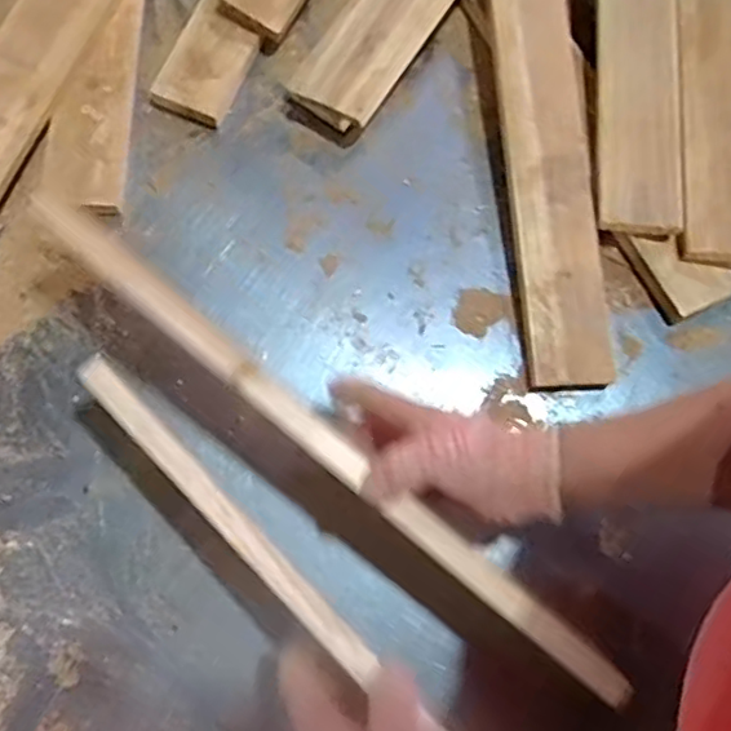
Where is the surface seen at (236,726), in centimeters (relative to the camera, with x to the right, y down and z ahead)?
(-9.8, 27.3, 56.3)

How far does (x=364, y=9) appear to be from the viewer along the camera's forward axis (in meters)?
0.686

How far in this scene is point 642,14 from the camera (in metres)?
0.689

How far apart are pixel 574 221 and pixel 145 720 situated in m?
0.538

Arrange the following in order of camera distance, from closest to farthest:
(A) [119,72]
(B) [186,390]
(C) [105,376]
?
(C) [105,376] → (B) [186,390] → (A) [119,72]

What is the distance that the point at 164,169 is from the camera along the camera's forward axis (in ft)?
2.243

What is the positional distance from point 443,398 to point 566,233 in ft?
0.602

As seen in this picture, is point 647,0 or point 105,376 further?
point 647,0

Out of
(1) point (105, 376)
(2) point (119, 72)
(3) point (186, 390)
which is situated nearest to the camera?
(1) point (105, 376)

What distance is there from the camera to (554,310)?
642 millimetres

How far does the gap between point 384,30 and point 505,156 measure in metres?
0.161

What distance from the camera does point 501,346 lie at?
2.155 feet

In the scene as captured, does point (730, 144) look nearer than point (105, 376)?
No

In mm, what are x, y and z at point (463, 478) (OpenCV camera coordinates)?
(63, 73, 480)

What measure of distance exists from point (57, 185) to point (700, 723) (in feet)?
2.029

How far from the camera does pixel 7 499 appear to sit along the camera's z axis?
599 mm

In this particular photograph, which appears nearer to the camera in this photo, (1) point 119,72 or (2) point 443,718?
(2) point 443,718

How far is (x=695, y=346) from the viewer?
672 millimetres

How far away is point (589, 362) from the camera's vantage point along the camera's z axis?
63.5cm

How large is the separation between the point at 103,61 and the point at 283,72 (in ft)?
0.567

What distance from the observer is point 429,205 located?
69.0cm

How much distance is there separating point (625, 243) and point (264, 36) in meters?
0.400

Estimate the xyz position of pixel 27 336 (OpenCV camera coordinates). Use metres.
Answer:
(-0.294, -0.025, 0.634)
